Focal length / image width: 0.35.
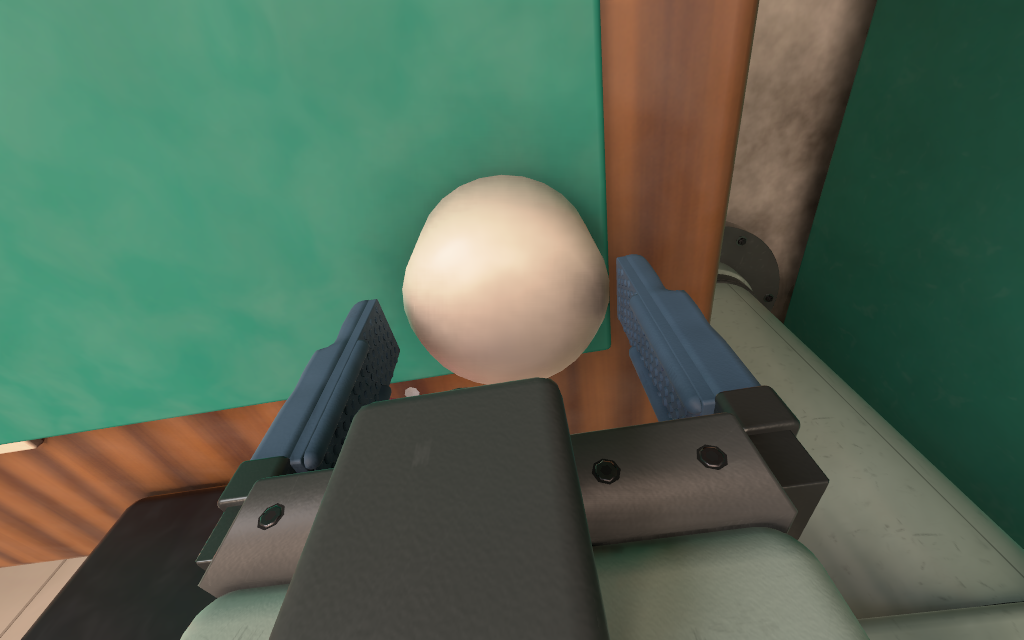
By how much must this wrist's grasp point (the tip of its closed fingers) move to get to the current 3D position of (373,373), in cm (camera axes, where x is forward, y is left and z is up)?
(-2.0, 4.5, -2.5)

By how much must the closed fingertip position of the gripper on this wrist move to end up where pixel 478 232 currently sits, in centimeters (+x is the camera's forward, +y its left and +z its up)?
(-2.1, 0.7, 2.6)

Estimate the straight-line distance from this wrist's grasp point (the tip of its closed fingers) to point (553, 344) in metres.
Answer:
0.027

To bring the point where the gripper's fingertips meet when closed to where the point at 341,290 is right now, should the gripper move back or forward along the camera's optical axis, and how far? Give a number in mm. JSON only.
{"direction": "forward", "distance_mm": 47}

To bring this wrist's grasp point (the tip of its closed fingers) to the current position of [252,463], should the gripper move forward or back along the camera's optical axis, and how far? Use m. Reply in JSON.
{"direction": "back", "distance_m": 0.067}

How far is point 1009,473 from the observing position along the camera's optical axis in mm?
560

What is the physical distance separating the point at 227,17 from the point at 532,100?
11.5 cm

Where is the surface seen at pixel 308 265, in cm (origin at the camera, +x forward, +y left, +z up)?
(19.6, 10.4, 2.8)

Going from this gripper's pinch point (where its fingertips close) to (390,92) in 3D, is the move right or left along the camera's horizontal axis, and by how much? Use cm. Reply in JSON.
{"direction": "left", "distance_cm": 4.4}

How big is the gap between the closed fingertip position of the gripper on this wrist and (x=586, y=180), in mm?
73

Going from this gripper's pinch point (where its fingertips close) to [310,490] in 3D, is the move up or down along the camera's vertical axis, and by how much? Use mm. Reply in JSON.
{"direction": "down", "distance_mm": 38}

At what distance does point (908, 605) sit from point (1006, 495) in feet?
1.164

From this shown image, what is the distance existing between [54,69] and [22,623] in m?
1.830

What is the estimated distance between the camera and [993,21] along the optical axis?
49.5cm

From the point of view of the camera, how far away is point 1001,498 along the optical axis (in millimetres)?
575

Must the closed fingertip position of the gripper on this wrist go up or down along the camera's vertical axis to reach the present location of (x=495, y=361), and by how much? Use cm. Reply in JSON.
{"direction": "down", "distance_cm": 2.3}

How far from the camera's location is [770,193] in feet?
3.039

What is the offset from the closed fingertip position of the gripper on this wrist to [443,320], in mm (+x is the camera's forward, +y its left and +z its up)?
(-7, 22, -6)

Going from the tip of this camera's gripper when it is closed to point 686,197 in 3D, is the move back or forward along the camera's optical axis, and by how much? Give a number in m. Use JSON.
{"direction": "forward", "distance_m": 0.036}

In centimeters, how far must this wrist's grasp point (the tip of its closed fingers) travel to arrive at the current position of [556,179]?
6.7
